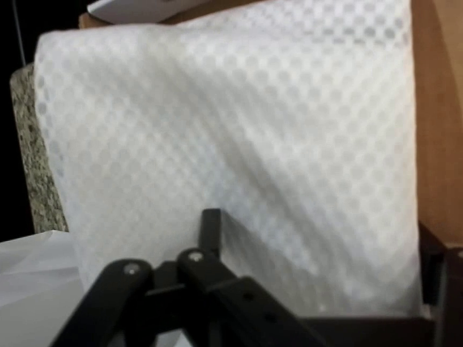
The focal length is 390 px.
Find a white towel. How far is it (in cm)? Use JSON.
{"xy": [264, 123], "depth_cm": 13.3}
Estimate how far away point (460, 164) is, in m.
0.16
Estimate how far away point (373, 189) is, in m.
0.12
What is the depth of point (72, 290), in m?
0.25
